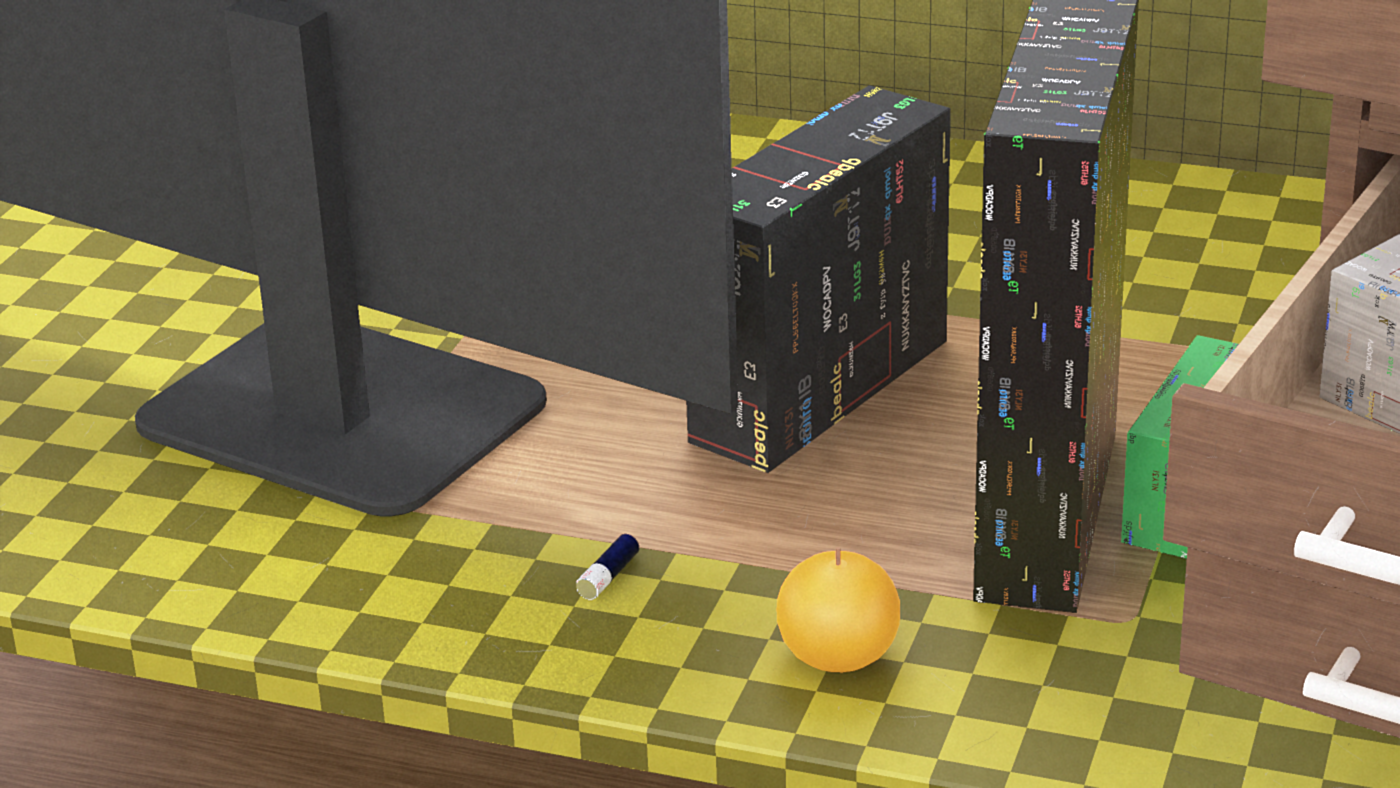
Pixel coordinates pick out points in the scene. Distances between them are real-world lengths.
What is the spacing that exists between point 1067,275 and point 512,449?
419mm

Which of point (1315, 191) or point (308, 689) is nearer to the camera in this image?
point (308, 689)

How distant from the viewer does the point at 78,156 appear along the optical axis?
1748 millimetres

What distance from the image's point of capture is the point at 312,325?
65.44 inches

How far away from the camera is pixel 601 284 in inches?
61.27

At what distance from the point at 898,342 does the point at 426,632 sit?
38.4cm

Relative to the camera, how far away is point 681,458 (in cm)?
167.5

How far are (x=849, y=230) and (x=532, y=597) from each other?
0.297m

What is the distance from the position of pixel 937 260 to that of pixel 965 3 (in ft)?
1.268

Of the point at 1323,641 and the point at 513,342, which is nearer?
the point at 1323,641

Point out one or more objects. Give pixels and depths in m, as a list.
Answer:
- battery (607, 566): 1.554 m
- box (1052, 299): 1.426 m

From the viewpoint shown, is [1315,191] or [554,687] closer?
[554,687]

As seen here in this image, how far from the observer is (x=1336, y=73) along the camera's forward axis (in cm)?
116.5

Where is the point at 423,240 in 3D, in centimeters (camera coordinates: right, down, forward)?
(-16.2, -9.0, 161.7)

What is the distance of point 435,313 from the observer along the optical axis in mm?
1639

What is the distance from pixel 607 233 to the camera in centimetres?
153.6

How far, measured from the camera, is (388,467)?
165.7 cm

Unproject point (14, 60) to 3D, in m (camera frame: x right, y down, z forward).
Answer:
(-0.433, -0.211, 1.739)
